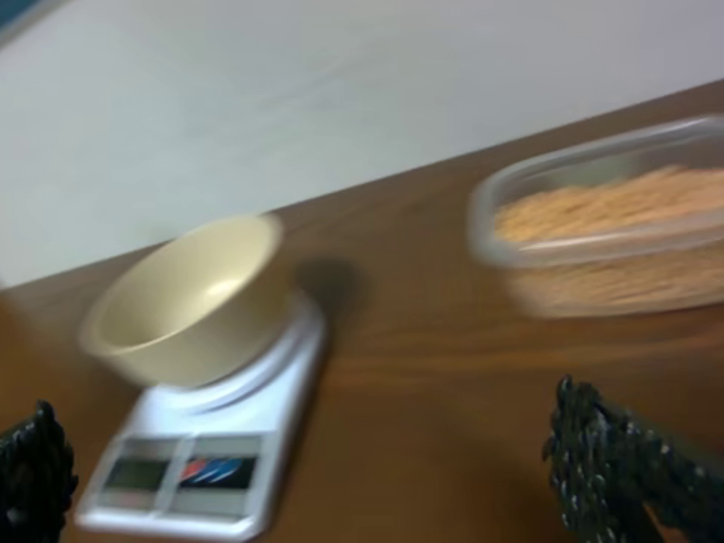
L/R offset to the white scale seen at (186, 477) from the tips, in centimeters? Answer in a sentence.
Relative to the jaws, the side-to-side position of the white scale seen at (186, 477) is 7.5 cm to the left.
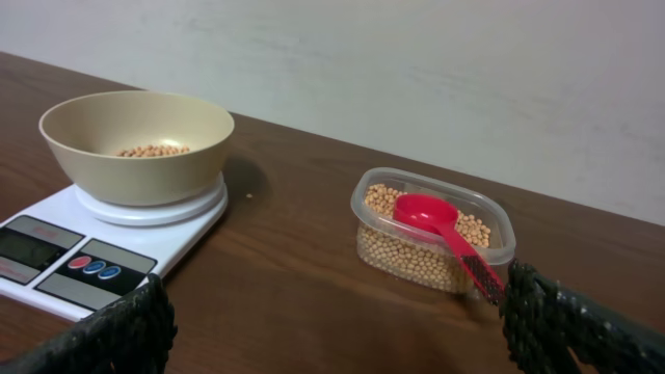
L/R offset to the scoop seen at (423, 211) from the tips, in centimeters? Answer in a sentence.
Relative to the jaws, the side-to-side position of the scoop seen at (423, 211) is 9.7 cm to the right.
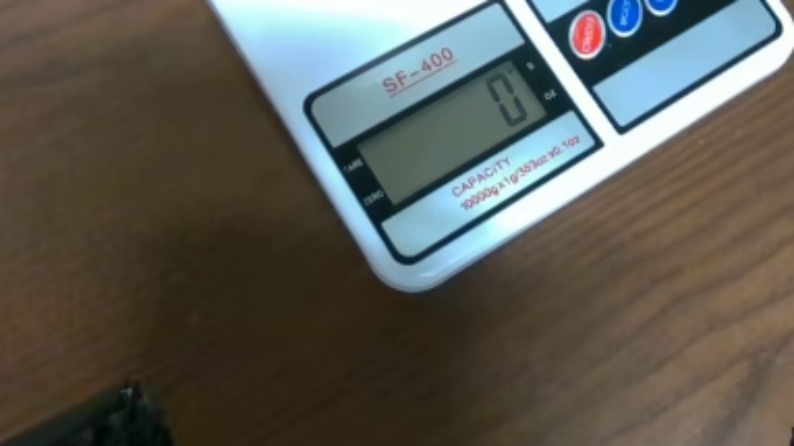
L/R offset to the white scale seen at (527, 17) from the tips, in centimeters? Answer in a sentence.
Relative to the jaws, the side-to-side position of the white scale seen at (527, 17) is 1.3 cm to the right.
